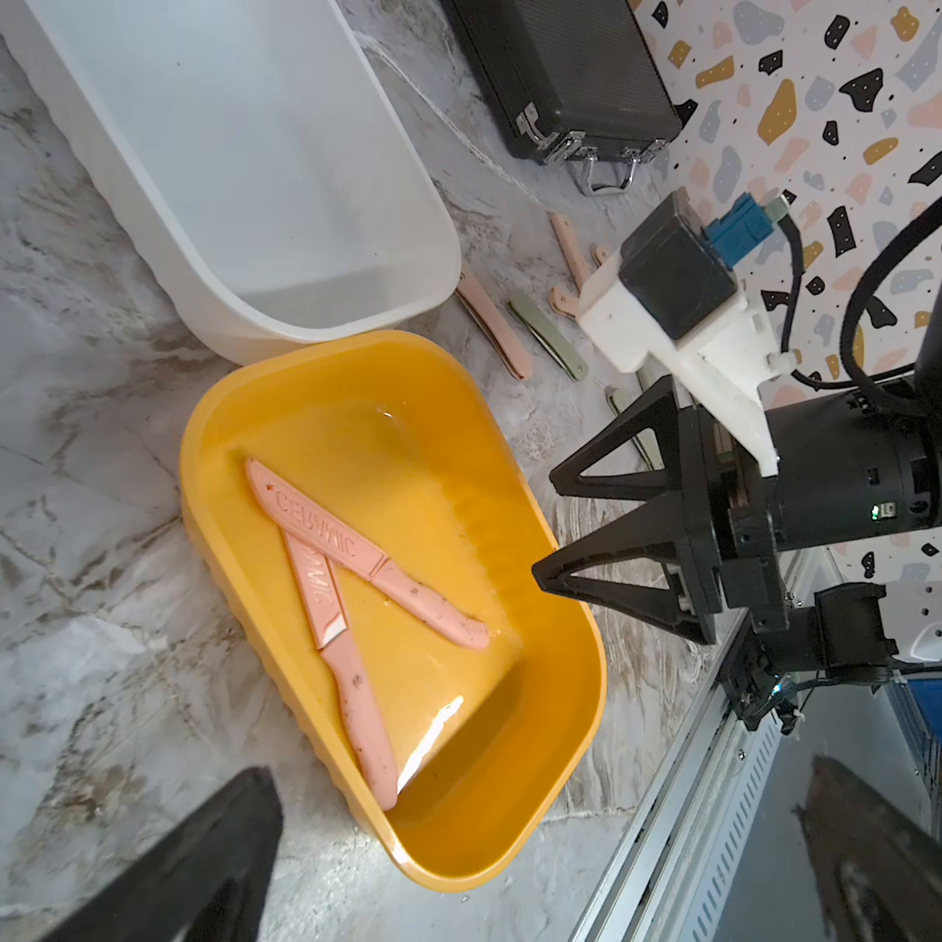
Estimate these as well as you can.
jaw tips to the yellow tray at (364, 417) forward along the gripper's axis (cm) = 24
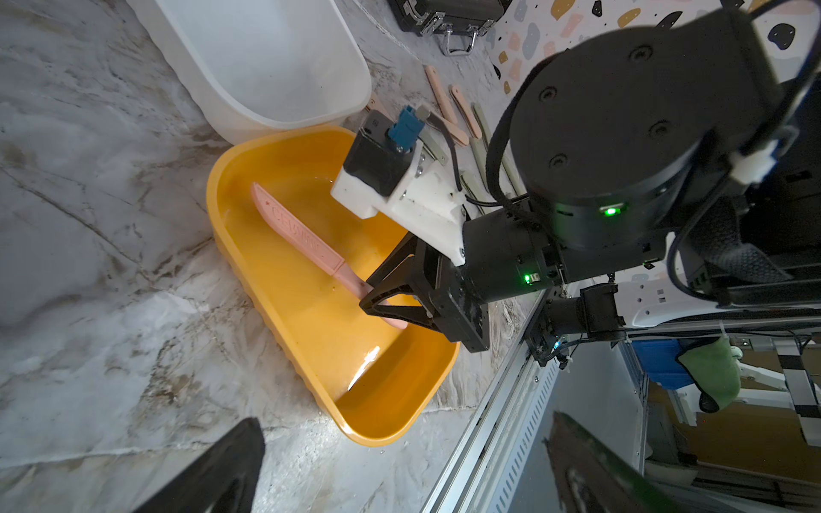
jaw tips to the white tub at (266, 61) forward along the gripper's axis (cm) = 29
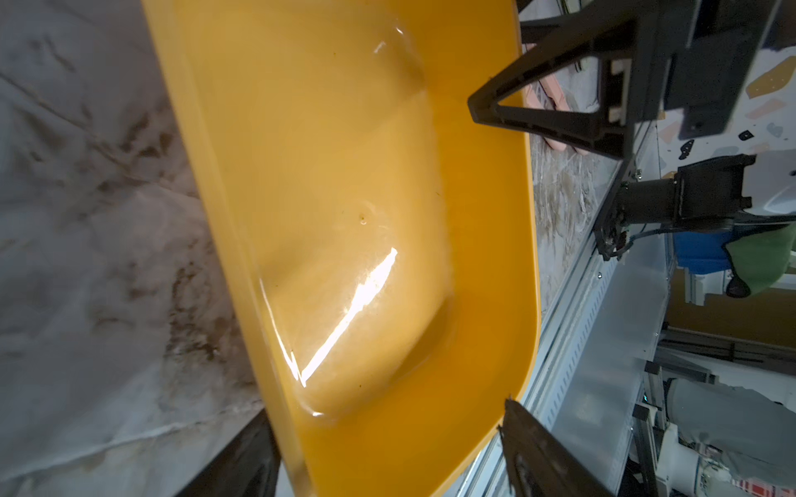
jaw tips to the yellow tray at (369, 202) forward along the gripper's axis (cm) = 10
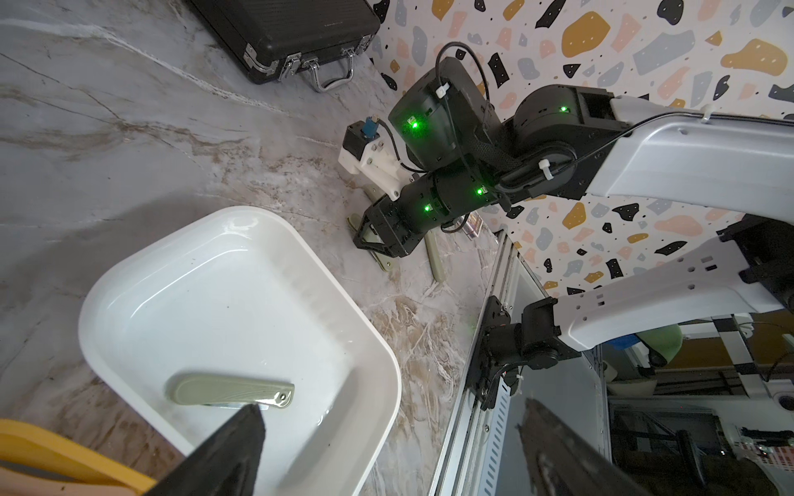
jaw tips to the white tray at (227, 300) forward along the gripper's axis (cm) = 16
